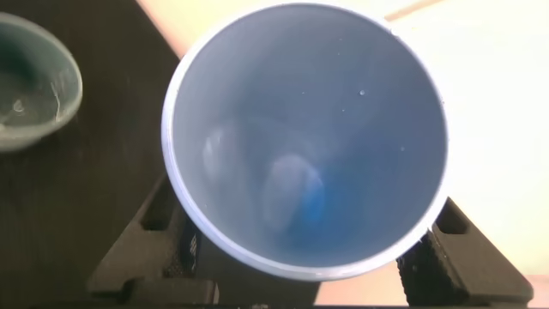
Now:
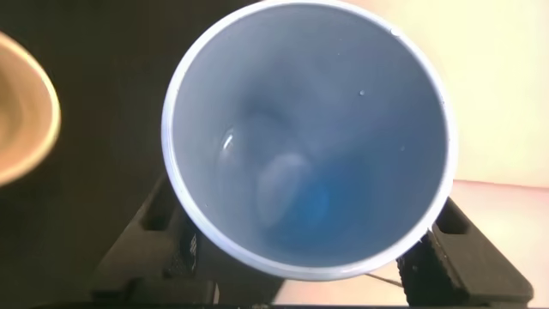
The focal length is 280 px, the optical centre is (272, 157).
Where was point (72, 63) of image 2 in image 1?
[25, 258]
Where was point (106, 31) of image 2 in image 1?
[63, 211]
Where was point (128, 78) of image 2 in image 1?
[89, 250]
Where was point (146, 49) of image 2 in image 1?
[107, 213]
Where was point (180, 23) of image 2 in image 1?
[142, 174]
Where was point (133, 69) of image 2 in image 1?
[94, 238]
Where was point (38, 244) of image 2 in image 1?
out of view
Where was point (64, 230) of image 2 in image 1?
out of view
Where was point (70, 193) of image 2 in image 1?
out of view
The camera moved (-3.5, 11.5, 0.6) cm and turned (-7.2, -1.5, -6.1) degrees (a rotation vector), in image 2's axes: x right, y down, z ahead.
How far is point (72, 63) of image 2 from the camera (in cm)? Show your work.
In image 1: (25, 258)
Lens distortion: small
With the camera's turn undone = (25, 258) rotated by (7.2, 1.5, 6.1) degrees = (38, 193)
Disparity in y = 193 - 63 = 130 px
Pixels from centre = 193 - 157 = 36 px
Depth = (focal length * move down - pixels from centre * move ahead) / disparity = (280 * 11.5 - 36 * 0.6) / 130 = (3220 - 21.6) / 130 = 3198.4 / 130 = 24.6 cm
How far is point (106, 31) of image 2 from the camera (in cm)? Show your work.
In image 1: (63, 211)
Lens distortion: small
With the camera's turn undone = (63, 211) rotated by (7.2, 1.5, 6.1) degrees = (74, 153)
Disparity in y = 153 - 31 = 122 px
Pixels from centre = 153 - 157 = -4 px
Depth = (focal length * move down - pixels from centre * move ahead) / disparity = (280 * 11.5 - (-4) * 0.6) / 122 = (3220 - (-2.4)) / 122 = 3222.4 / 122 = 26.4 cm
